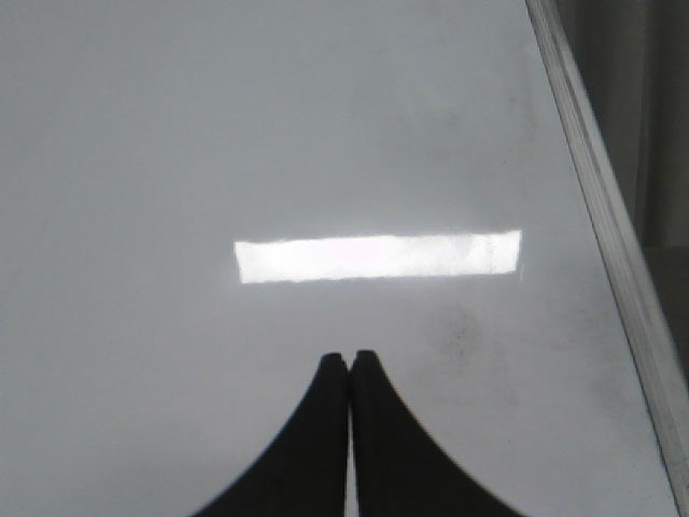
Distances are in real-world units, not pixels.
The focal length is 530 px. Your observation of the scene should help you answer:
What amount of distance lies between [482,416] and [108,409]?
6.77 inches

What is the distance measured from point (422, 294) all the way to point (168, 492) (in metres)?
0.146

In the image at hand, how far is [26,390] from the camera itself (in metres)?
0.250

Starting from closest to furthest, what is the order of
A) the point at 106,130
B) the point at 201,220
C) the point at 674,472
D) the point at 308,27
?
the point at 674,472
the point at 201,220
the point at 106,130
the point at 308,27

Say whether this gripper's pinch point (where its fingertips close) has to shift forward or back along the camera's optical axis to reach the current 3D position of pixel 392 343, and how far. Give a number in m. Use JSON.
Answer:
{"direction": "forward", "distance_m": 0.137}

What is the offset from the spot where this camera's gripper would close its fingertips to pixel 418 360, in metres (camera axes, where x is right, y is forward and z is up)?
(0.032, 0.133, -0.022)

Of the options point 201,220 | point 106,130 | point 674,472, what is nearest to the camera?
point 674,472

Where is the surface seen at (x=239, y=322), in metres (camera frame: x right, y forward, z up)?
(-0.054, 0.261, -0.037)

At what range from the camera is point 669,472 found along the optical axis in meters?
0.226

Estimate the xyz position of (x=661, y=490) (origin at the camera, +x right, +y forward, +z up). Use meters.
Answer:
(0.132, 0.223, -0.102)

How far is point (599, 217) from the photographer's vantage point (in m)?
0.285

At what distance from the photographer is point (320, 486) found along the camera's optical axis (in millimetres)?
67

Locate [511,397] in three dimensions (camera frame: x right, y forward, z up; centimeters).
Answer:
(7.5, 24.2, -6.9)

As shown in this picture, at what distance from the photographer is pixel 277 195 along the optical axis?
28.8 centimetres

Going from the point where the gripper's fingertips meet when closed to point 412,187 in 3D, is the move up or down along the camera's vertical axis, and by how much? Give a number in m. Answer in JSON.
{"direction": "up", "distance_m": 0.064}

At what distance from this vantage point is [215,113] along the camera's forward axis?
31.3 cm

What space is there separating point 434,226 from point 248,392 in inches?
4.94

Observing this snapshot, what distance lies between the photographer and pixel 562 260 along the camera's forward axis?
0.270 meters

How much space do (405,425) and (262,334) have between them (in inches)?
7.25

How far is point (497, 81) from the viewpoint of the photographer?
12.90 inches

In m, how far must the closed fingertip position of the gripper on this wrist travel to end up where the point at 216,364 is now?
0.152

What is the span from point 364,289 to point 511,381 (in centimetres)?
8.2

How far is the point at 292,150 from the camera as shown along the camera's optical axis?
301 mm

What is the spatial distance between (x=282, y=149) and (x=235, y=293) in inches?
3.48

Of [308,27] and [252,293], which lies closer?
[252,293]

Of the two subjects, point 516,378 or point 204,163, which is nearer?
point 516,378

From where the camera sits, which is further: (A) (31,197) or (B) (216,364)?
(A) (31,197)
